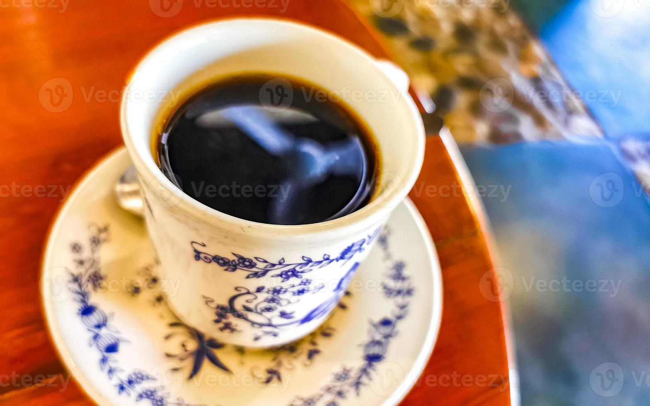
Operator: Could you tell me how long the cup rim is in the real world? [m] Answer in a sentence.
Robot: In real life, the cup rim is about 0.076 m long.
